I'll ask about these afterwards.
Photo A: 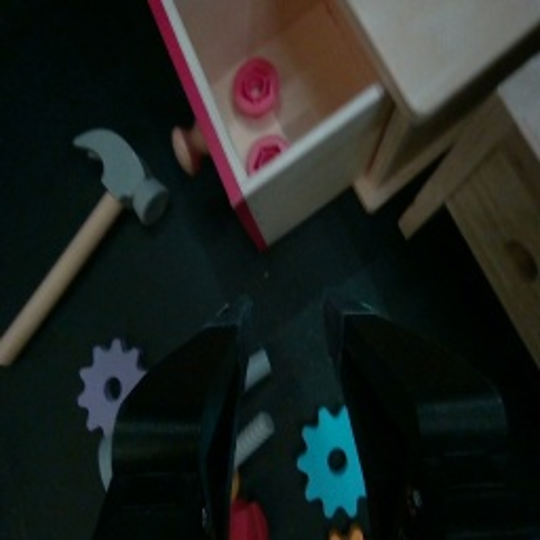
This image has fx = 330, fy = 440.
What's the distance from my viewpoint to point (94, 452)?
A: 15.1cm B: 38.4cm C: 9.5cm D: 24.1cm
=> D: 24.1cm
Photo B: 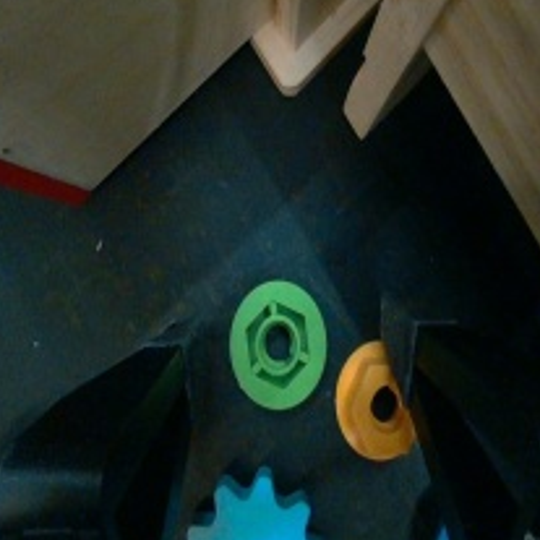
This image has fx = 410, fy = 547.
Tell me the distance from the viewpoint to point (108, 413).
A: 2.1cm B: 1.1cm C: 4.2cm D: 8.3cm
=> D: 8.3cm
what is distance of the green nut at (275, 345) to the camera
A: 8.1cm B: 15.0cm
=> B: 15.0cm
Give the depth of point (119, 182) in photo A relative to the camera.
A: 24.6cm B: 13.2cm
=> A: 24.6cm
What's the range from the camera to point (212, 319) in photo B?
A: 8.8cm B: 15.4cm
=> B: 15.4cm
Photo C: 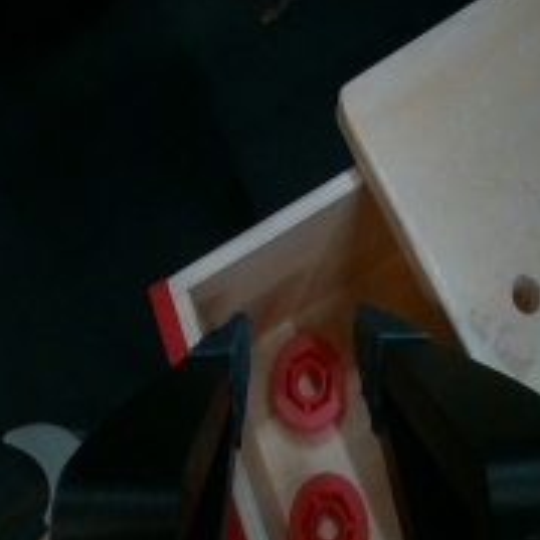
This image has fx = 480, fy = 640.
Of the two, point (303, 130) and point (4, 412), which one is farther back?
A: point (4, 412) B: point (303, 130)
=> B: point (303, 130)
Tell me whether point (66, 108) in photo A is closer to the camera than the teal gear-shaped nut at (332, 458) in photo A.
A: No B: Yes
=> A: No
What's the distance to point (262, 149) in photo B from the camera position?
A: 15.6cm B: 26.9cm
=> A: 15.6cm
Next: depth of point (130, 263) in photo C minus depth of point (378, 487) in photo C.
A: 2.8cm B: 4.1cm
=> B: 4.1cm
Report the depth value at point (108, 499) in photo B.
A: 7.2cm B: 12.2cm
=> A: 7.2cm
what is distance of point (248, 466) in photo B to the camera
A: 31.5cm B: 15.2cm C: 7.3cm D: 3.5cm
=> B: 15.2cm
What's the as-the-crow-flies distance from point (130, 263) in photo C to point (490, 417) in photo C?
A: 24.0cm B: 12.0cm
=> A: 24.0cm
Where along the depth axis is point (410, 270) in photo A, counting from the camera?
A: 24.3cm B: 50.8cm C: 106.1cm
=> A: 24.3cm
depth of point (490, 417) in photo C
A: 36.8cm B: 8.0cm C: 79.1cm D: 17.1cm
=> B: 8.0cm
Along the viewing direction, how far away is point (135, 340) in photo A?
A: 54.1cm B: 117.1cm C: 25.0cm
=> C: 25.0cm
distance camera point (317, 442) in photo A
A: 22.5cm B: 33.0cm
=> A: 22.5cm
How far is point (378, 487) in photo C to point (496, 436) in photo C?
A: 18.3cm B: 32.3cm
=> A: 18.3cm
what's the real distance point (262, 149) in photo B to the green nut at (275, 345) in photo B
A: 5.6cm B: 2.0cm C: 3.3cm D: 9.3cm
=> A: 5.6cm
